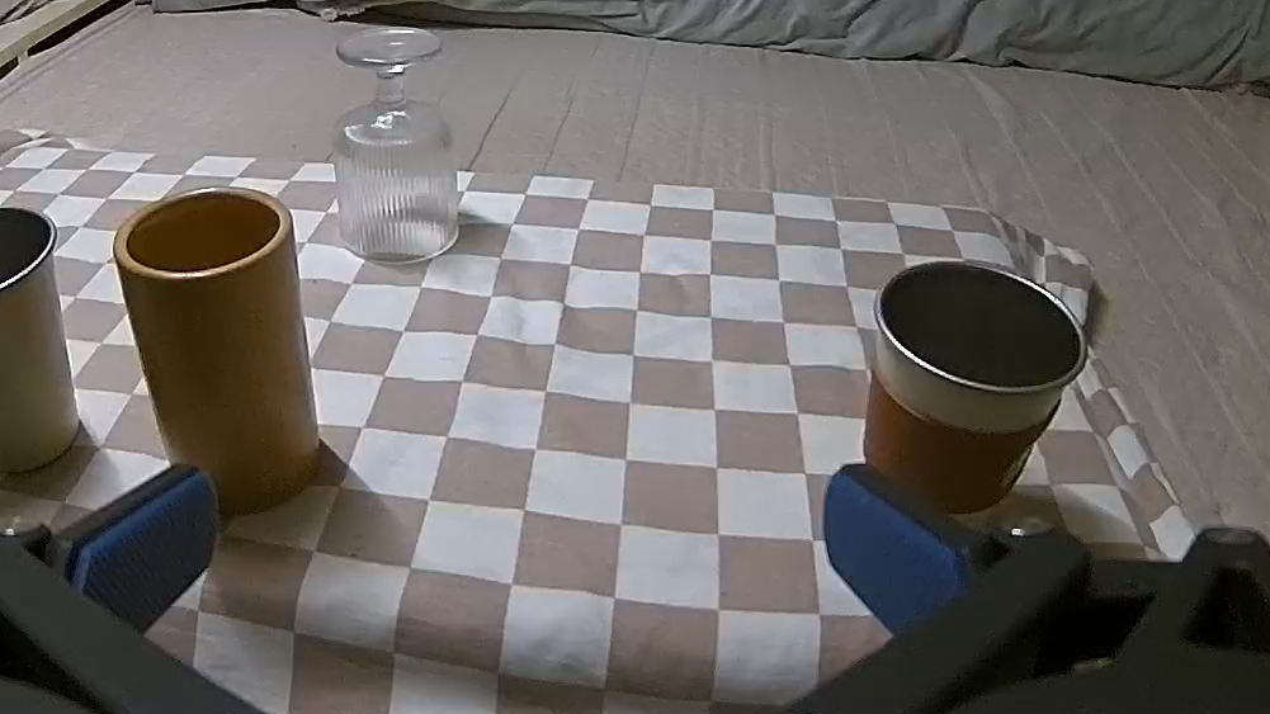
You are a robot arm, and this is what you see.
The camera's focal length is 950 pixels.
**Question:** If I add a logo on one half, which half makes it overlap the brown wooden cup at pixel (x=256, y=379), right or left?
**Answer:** left

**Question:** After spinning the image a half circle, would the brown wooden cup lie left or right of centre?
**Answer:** right

